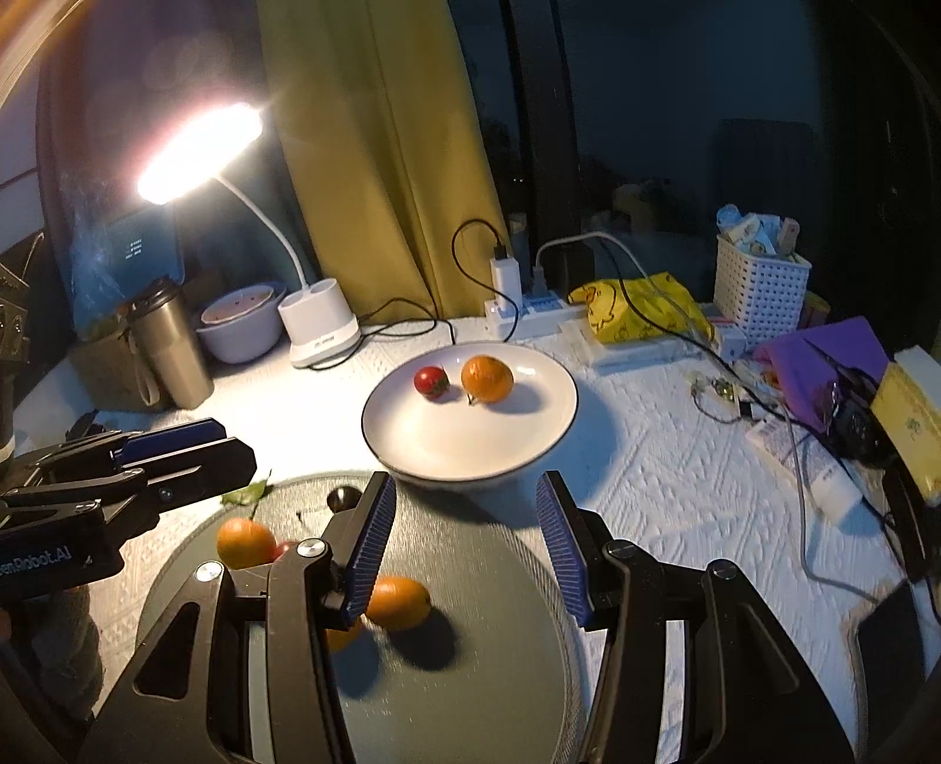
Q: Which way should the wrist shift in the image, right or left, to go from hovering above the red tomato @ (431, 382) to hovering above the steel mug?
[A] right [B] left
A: B
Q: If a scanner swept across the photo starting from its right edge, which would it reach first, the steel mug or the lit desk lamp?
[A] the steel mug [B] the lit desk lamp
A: B
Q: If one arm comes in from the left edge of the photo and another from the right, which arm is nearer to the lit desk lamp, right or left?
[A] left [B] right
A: A
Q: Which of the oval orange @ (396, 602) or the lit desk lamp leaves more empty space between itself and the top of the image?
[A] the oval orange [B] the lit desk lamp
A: A
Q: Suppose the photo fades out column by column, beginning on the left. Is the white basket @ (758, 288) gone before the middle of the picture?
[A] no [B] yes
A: A
